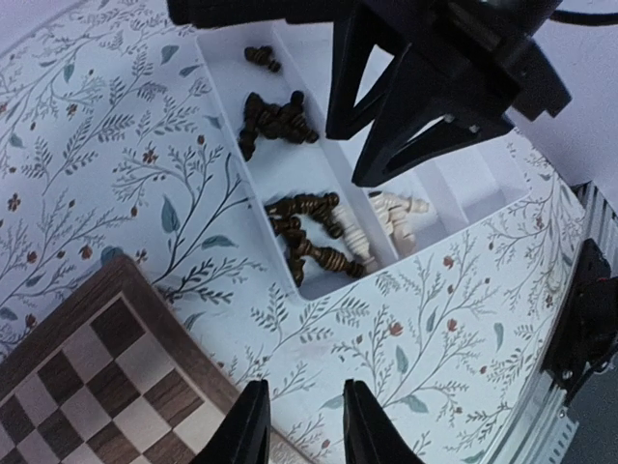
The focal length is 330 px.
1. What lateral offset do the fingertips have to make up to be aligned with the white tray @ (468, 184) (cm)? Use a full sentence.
The sideways correction needed to align the end effector with the white tray @ (468, 184) is 16.8 cm right.
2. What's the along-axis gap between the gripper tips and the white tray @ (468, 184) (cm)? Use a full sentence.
The white tray @ (468, 184) lies ahead of the gripper tips, along the gripper axis, by 24.0 cm.
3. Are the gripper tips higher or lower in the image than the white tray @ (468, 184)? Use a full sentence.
The gripper tips are lower in the image.
